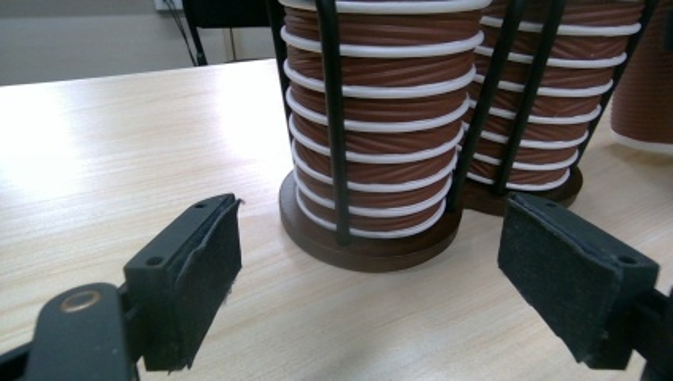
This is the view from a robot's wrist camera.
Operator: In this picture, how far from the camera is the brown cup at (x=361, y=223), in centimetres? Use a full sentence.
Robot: From the lens, the brown cup at (x=361, y=223) is about 16.8 cm away.
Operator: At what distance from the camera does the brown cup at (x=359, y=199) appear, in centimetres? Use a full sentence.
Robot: The range from the camera to the brown cup at (x=359, y=199) is 16.0 cm.
